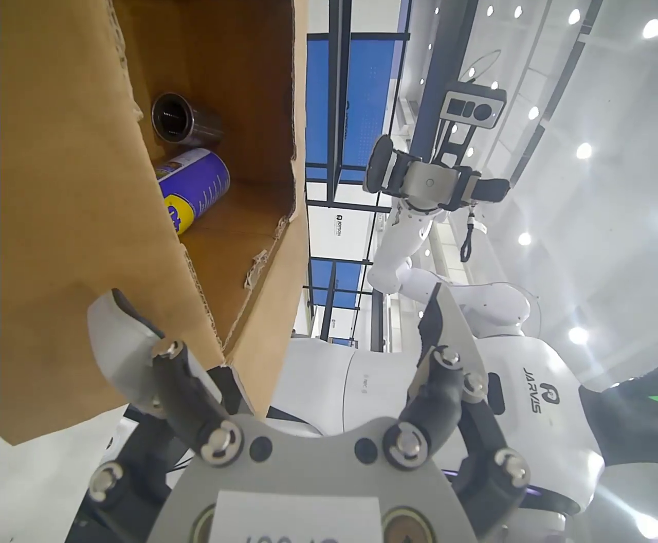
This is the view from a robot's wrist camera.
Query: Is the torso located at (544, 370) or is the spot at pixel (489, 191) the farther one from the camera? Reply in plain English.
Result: Of the torso located at (544, 370) and the spot at pixel (489, 191), the more remote from the camera is the torso located at (544, 370).
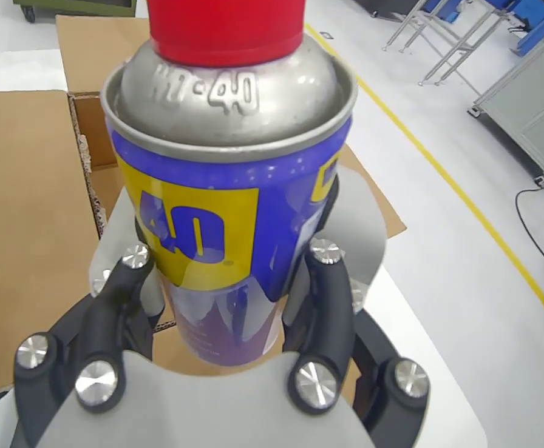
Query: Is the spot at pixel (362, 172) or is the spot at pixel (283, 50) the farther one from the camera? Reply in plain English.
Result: Of the spot at pixel (362, 172) and the spot at pixel (283, 50), the more remote from the camera is the spot at pixel (362, 172).
